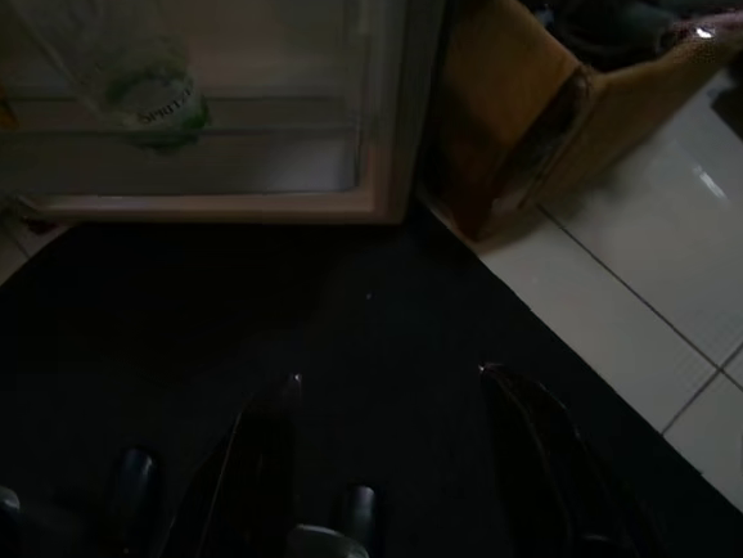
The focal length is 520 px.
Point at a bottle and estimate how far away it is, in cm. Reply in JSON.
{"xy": [103, 31], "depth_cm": 24.9}
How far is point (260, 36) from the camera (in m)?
0.370
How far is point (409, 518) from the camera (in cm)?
62.7
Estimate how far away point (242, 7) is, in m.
0.348
